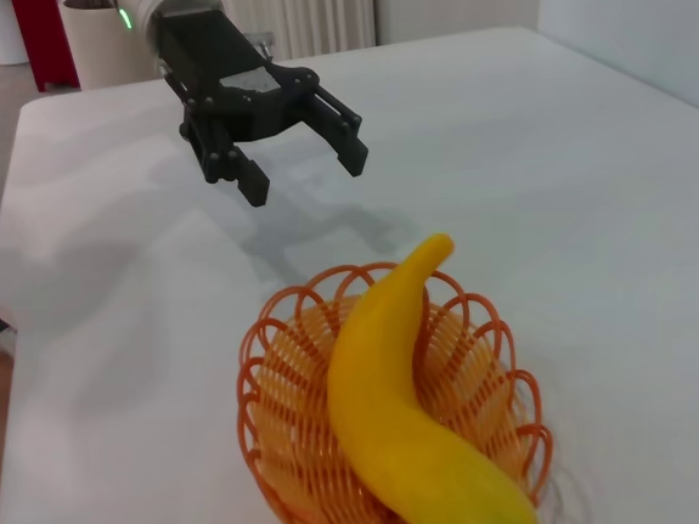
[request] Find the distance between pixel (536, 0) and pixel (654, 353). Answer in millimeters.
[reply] 685 millimeters
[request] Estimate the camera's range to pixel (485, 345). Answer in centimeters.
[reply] 34.4 centimeters
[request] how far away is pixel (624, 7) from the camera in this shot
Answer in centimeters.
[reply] 75.3 centimeters
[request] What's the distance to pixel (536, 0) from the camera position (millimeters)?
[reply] 944 millimeters
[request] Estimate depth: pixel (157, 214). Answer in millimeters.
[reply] 564 millimeters
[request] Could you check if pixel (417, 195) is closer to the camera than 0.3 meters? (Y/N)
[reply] N
